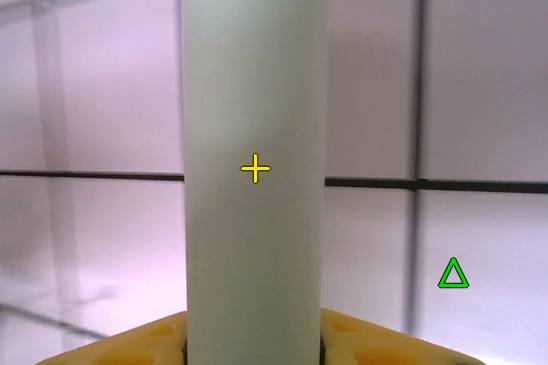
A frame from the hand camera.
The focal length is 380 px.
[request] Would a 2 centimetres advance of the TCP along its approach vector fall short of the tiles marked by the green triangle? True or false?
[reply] True
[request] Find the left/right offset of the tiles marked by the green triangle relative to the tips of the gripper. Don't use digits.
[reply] Seven centimetres to the right
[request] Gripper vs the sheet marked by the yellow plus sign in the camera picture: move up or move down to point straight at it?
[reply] Up
